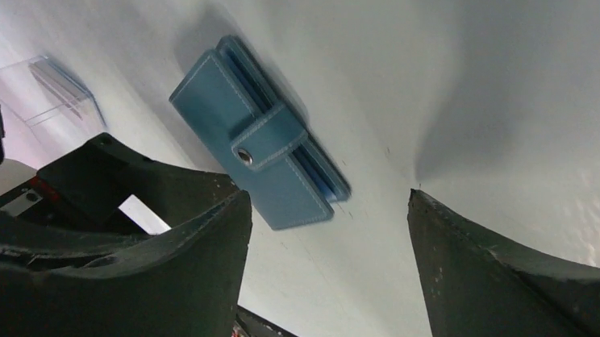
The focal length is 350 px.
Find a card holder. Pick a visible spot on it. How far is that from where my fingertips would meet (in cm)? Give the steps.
Where the fingertips would meet: pixel (329, 194), depth ≈ 14.9 cm
Card holder: pixel (248, 128), depth ≈ 17.1 cm
Forward = object depth − fingertip depth = 17.1 − 14.9 = 2.2 cm
Right of the fingertips ≈ -4.0 cm
Down from the fingertips ≈ -3.0 cm
Straight-line distance = √(forward² + right² + down²) = √(2.2² + (-4.0)² + (-3.0)²) = 5.5 cm
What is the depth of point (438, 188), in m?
0.147
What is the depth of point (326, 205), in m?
0.180
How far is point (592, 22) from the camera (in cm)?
8.4
